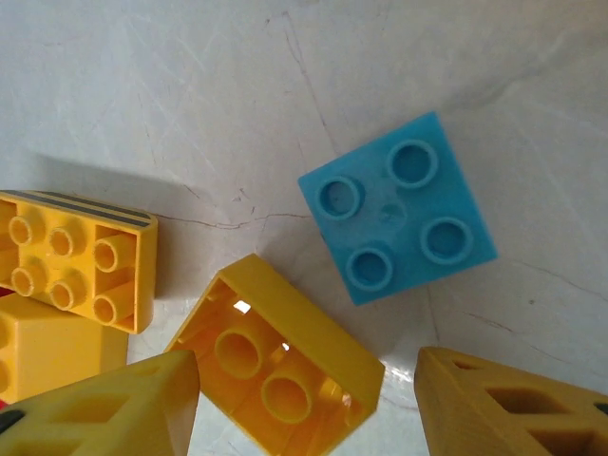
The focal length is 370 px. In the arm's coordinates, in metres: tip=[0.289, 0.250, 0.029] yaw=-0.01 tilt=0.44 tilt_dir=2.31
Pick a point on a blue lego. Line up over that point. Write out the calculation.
Blue lego: at (395, 213)
Going straight down, the gripper lands at: (305, 370)
Gap right in the image ≈ 0.022 m
Gap up in the image ≈ 0.040 m
Image right, in the arm's axes = (cos(yaw), sin(yaw)) = (cos(-0.01), sin(-0.01)) = (1.000, -0.010)
Image up, in the arm's axes = (-sin(yaw), cos(yaw)) = (0.010, 1.000)
Move = gap right * image right + gap up * image up = 0.022 * (1.000, -0.010) + 0.040 * (0.010, 1.000) = (0.022, 0.040) m
Goal = tip + move = (0.289, 0.250) + (0.022, 0.040) = (0.311, 0.290) m
Length of the move = sqrt(0.022^2 + 0.040^2) = 0.046 m
Already lined up (within 0.02 m)? 0.046 >= 0.02, so no
